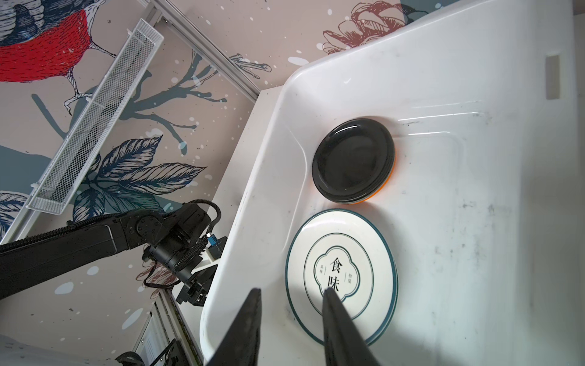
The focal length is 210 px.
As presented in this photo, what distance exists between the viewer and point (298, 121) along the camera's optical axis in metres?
0.385

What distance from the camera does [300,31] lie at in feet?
1.602

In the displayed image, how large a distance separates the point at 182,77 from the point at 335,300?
75.4 cm

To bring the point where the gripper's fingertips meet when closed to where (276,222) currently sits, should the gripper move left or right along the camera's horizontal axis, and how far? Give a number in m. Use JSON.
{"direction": "left", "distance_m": 0.026}

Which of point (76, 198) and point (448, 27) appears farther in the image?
point (76, 198)

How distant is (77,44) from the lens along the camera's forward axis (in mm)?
490

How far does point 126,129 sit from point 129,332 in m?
0.592

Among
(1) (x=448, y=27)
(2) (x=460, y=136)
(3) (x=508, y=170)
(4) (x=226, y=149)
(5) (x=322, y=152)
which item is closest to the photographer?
(1) (x=448, y=27)

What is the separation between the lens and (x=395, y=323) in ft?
0.866

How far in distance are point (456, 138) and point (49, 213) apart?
2.609ft

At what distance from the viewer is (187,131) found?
0.679 metres

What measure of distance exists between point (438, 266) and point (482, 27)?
249 mm

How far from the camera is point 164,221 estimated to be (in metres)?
0.414

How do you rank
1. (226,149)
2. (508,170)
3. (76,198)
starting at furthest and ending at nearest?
(226,149) > (76,198) > (508,170)

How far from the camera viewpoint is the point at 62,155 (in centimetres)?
46.9

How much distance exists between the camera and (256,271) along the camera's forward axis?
0.338m

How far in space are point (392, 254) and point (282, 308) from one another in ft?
0.688

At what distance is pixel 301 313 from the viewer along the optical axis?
12.73 inches

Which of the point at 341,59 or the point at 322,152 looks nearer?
the point at 341,59

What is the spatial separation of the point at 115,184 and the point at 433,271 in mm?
751

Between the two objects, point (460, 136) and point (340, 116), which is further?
point (340, 116)

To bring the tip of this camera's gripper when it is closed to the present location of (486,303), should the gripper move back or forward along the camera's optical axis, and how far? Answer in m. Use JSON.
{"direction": "forward", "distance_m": 0.123}

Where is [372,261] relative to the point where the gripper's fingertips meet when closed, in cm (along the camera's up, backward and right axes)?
(-5.8, -19.8, 11.6)

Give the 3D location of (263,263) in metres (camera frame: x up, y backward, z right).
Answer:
(-0.132, -0.348, -0.048)

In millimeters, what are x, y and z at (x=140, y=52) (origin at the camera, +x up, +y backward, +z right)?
(297, -509, -374)

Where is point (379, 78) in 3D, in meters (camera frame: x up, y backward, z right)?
(0.141, -0.304, 0.131)

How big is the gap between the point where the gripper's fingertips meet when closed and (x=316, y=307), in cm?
26.7
